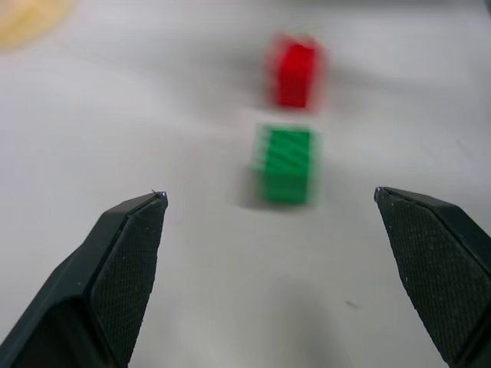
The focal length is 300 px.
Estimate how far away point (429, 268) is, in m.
0.074
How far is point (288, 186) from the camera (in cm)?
16.2
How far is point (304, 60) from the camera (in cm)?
19.4
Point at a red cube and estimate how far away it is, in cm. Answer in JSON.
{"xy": [294, 70], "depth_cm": 19.3}
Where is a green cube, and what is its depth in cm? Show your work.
Position in the image: (287, 163)
Edge pixels: (282, 204), (286, 127)
Span in the image = √((286 - 282)² + (204 - 127)²) = 77 px
Actual span ≈ 4.4 cm
Depth = focal length × actual span / span in the image = 300 × 4.4 / 77 = 17.1 cm
